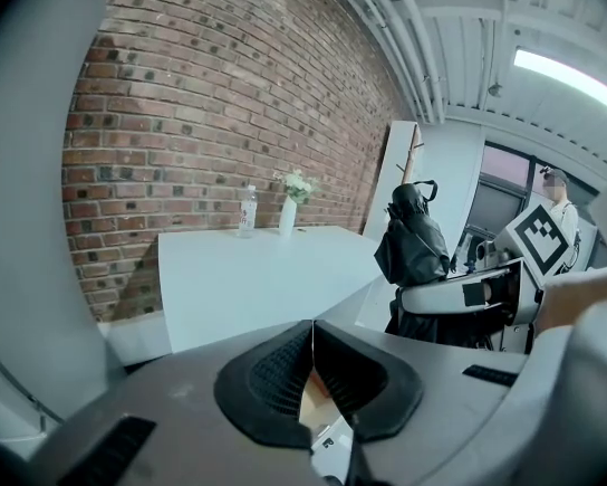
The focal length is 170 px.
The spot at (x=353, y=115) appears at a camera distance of 1047 mm.
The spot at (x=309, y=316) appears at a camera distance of 361 mm.
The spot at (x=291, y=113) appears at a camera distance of 735 mm.
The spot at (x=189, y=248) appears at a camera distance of 516 mm.
